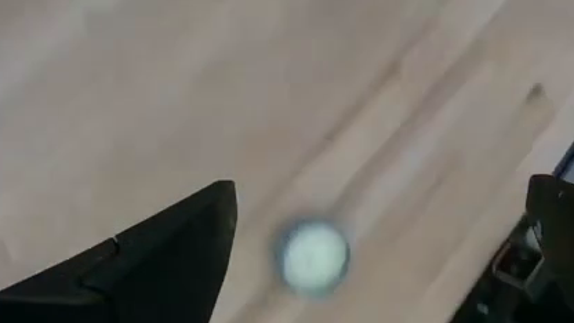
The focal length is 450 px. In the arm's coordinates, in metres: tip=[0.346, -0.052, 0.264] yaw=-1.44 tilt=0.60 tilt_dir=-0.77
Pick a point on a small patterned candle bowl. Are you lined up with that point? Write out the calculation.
Small patterned candle bowl: pixel (311, 256)
Where the gripper would land if it went straight down: (190, 142)
Offset right in the image ≈ 0.086 m
Offset up in the image ≈ -0.091 m
Image right, in the arm's axes = (cos(yaw), sin(yaw)) = (cos(-1.44), sin(-1.44)) = (0.130, -0.991)
Image up, in the arm's axes = (-sin(yaw), cos(yaw)) = (0.991, 0.130)
Move = offset right × image right + offset up × image up = 0.086 × (0.130, -0.991) + (-0.091) × (0.991, 0.130) = (-0.079, -0.097) m
New position = tip + move = (0.346, -0.052) + (-0.079, -0.097) = (0.267, -0.149) m
Distance to move = √((-0.079)² + (-0.097)²) = 0.125 m
Lined up (within 0.02 m)? 0.125 ≥ 0.02, so no
